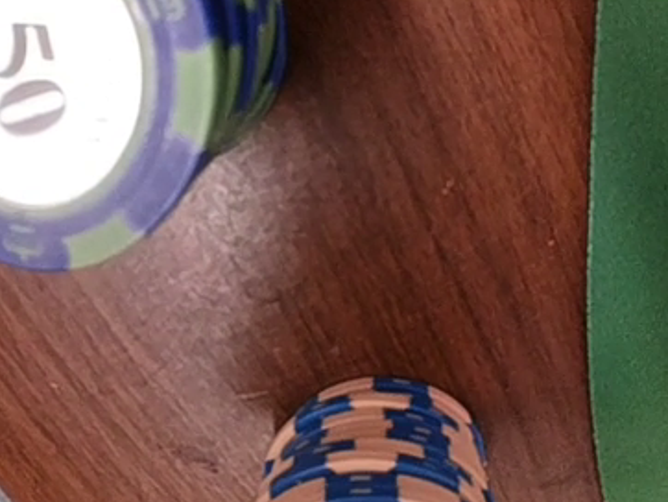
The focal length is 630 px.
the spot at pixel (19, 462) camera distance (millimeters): 127
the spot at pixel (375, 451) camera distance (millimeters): 90
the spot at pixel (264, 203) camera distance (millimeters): 101
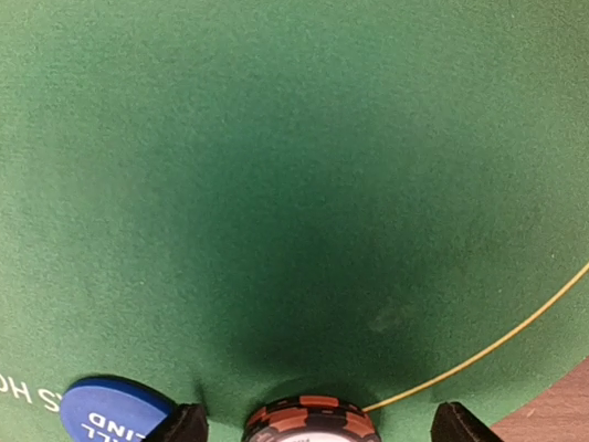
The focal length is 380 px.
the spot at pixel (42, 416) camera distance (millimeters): 103
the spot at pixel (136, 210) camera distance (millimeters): 79
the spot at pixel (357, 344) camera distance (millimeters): 91
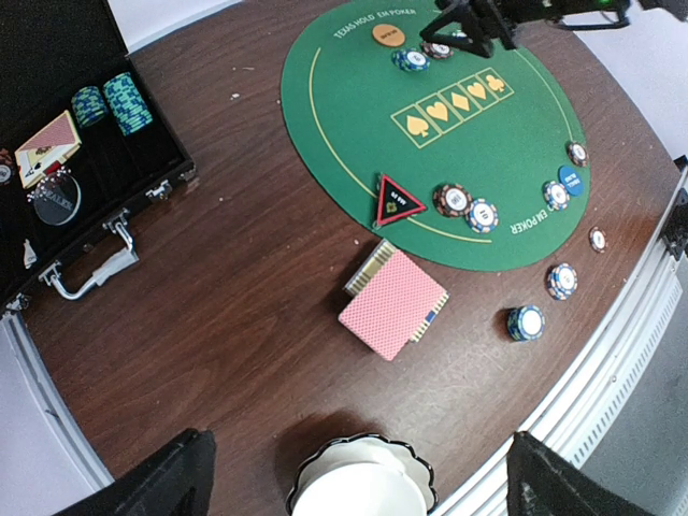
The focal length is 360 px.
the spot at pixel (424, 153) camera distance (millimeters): 421
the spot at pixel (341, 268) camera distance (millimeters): 373
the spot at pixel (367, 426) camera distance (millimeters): 341
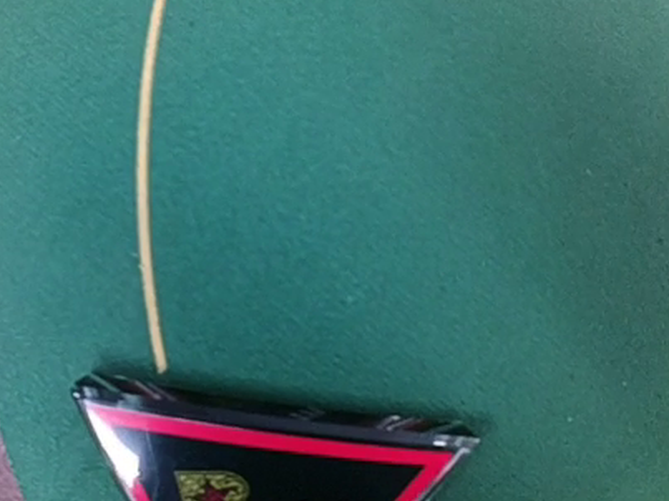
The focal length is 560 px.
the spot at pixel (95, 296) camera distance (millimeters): 93
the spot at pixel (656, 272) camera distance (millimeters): 102
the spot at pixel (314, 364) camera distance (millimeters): 96
